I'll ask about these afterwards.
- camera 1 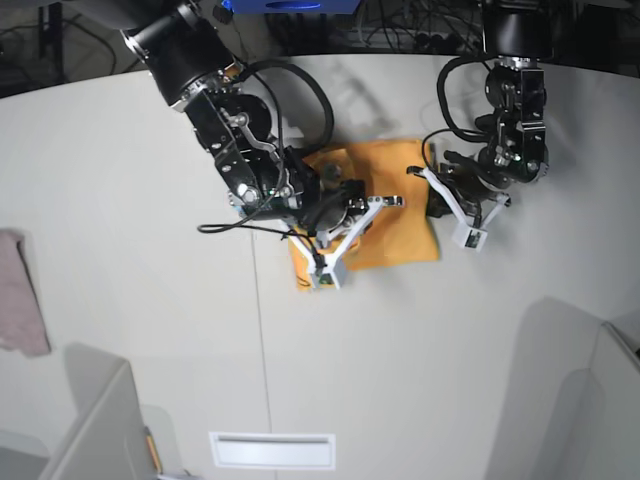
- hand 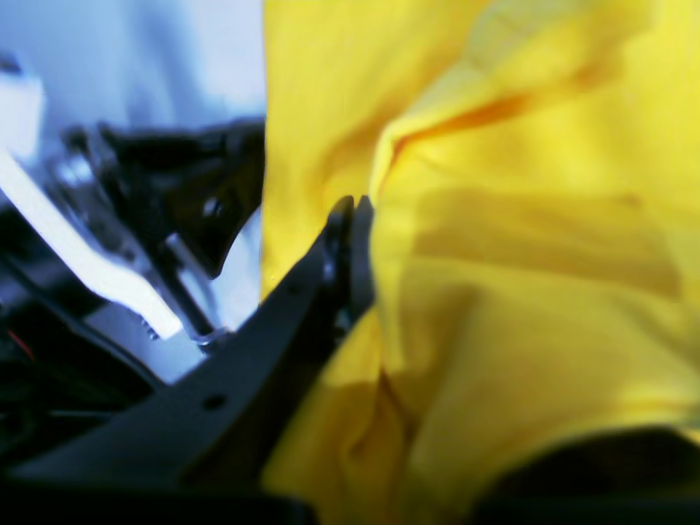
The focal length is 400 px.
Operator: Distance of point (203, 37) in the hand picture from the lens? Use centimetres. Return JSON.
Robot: {"estimate_cm": 24.9}
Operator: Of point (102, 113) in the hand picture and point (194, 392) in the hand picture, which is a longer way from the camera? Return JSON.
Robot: {"estimate": "point (102, 113) in the hand picture"}
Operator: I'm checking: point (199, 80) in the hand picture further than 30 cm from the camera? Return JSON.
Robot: {"estimate": false}
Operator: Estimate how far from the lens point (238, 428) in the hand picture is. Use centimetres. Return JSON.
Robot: {"estimate_cm": 5.7}
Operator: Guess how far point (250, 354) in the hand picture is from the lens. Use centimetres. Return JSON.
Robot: {"estimate_cm": 7.0}
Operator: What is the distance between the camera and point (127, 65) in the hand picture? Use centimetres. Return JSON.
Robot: {"estimate_cm": 28.5}
